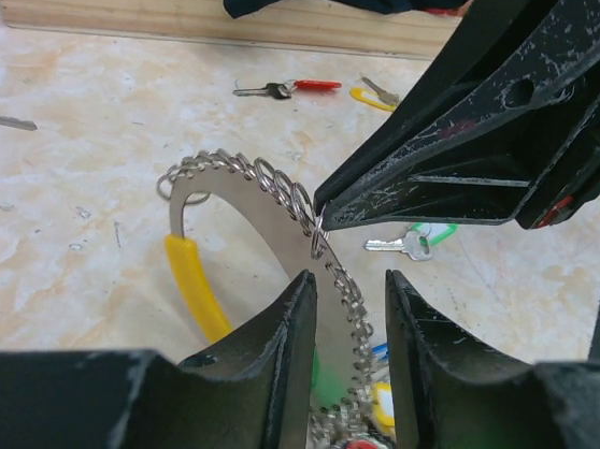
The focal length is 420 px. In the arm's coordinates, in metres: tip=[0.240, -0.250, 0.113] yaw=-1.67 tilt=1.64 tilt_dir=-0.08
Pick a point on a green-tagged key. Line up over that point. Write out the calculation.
Green-tagged key: pixel (437, 233)
Where the gripper would land: (340, 302)
Error right in the picture ~ 0.096 m
Error up in the picture ~ 0.137 m
Picture right, in the arm's axes = (cos(yaw), sin(yaw)) = (cos(-1.67), sin(-1.67)) = (-0.099, -0.995)
Picture up, in the arm's axes = (-sin(yaw), cos(yaw)) = (0.995, -0.099)
Move = error right * picture right + error up * picture up = 0.096 * (-0.099, -0.995) + 0.137 * (0.995, -0.099) = (0.127, -0.109) m
Goal = tip + move = (0.240, -0.250) + (0.127, -0.109) = (0.367, -0.359) m
Distance to move = sqrt(0.127**2 + (-0.109)**2) = 0.167 m
Already lined up (within 0.02 m)? 0.167 >= 0.02, so no
